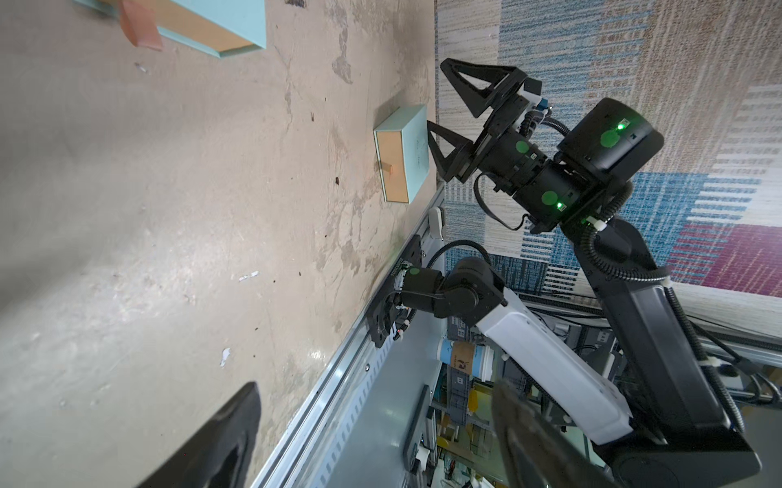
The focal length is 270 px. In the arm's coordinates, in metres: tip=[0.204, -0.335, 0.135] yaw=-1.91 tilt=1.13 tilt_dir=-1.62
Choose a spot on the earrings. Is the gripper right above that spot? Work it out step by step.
Earrings: at (249, 276)
Spot straight below the gripper: (181, 315)
Gap right in the image ≈ 0.044 m
Gap up in the image ≈ 0.006 m
Image right, in the arm's axes = (cos(yaw), sin(yaw)) = (cos(-1.91), sin(-1.91)) = (-0.333, -0.943)
Image up, in the arm's axes = (-sin(yaw), cos(yaw)) = (0.943, -0.333)
Move = gap right × image right + gap up × image up = 0.044 × (-0.333, -0.943) + 0.006 × (0.943, -0.333) = (-0.009, -0.043) m
Target = tip + move = (0.204, -0.335) + (-0.009, -0.043) = (0.195, -0.378) m
Distance to move = √((-0.009)² + (-0.043)²) = 0.044 m
Lined up (within 0.02 m)? 0.044 ≥ 0.02, so no
